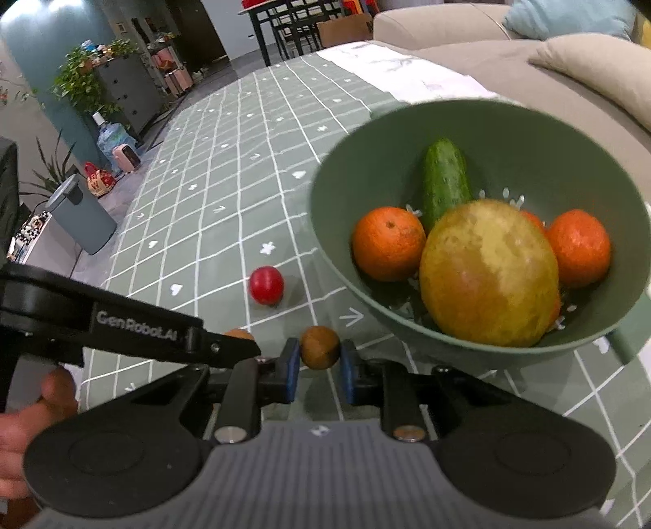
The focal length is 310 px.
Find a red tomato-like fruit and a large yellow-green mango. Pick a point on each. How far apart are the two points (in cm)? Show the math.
Red tomato-like fruit: pixel (267, 285), depth ≈ 21.3 cm
Large yellow-green mango: pixel (488, 273), depth ≈ 9.5 cm
Difference in the image plane ≈ 9.7 cm
Depth difference = 21.3 - 9.5 = 11.8 cm
Distance = sqrt(difference in the image plane^2 + depth difference^2) = sqrt(9.7^2 + 11.8^2) = 15.3 cm
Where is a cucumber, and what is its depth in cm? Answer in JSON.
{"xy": [444, 183], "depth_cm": 18.0}
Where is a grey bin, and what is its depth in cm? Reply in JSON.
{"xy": [81, 216], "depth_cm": 115.4}
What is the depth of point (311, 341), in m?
0.139
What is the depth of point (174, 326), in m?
0.102
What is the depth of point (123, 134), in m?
1.912
